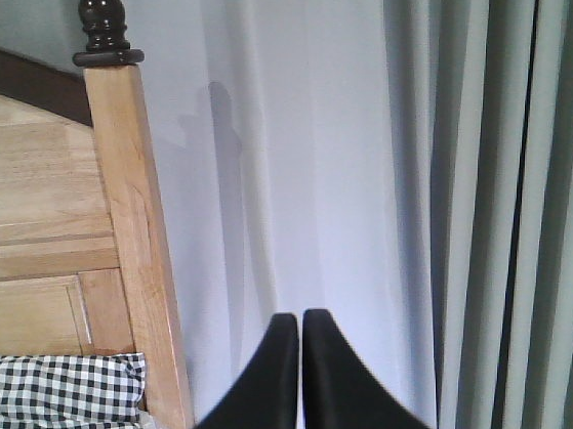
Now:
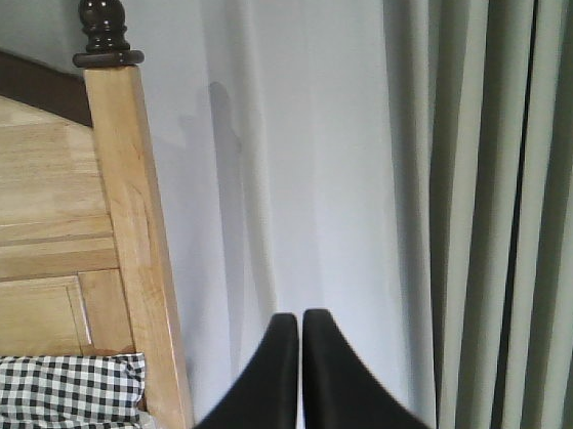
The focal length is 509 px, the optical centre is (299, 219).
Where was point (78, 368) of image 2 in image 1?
[78, 367]
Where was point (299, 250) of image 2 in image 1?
[300, 250]
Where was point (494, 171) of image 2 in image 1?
[495, 171]
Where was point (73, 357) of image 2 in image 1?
[73, 357]
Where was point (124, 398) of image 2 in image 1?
[124, 398]
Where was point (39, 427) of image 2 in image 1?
[39, 427]
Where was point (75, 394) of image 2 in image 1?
[75, 394]
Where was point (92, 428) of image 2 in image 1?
[93, 428]
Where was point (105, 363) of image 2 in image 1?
[105, 363]
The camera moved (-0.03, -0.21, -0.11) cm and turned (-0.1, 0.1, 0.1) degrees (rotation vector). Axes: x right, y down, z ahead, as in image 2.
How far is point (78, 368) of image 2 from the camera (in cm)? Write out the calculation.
In image 1: (78, 367)
Lens distortion: small
Corrected for the turn = (78, 367) rotated by (0.1, -0.1, -0.1) degrees = (77, 367)
Disparity in x = 77 - 78 = -1 px, too small to triangulate
Estimated depth ≈ 79.8 cm
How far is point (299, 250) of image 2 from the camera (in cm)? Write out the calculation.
In image 1: (300, 250)
Lens distortion: small
Corrected for the turn = (300, 250) rotated by (0.1, -0.1, -0.1) degrees = (299, 249)
Disparity in y = 249 - 250 = -1 px, too small to triangulate
Estimated depth ≈ 88.1 cm
